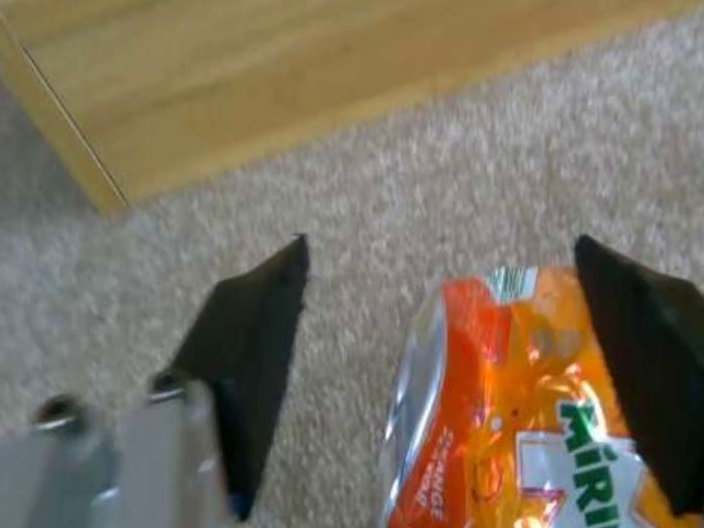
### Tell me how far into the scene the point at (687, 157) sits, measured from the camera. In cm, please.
22.6 centimeters

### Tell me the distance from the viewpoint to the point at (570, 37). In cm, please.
27.8 centimeters

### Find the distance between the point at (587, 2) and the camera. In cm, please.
26.8 centimeters

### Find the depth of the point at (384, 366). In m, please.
0.219 meters

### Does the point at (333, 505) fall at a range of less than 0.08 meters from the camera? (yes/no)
No

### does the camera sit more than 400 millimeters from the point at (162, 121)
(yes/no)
No

